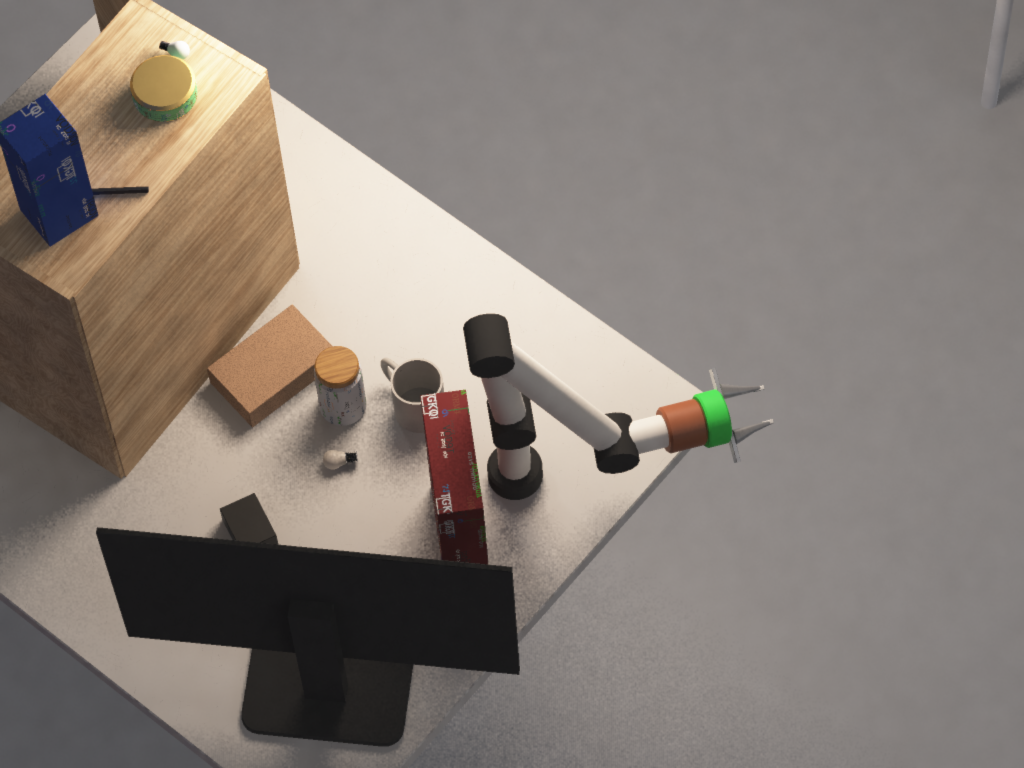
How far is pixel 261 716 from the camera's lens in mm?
4825

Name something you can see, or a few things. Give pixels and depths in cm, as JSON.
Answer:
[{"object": "monitor", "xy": [316, 624], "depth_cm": 460.7}]

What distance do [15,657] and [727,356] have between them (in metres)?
1.296

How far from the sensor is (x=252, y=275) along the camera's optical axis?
5020 mm

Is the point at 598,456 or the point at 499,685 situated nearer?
the point at 598,456

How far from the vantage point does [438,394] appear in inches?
186.76

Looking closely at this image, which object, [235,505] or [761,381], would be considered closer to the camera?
[235,505]

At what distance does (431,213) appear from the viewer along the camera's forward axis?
204.36 inches

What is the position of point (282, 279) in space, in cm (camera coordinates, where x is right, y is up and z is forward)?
(-32.6, 14.9, 512.3)

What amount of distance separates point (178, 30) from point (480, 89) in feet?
5.532

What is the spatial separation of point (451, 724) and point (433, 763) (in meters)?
0.073

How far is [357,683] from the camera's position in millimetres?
4843

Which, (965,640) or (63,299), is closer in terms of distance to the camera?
(63,299)

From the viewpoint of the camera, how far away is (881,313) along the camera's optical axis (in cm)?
614.3

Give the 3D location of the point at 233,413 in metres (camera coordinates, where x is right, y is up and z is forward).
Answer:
(-0.390, -0.041, 5.050)

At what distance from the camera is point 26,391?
4961 mm

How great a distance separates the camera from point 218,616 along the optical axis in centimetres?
469.0

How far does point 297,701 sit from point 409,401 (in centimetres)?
47.6
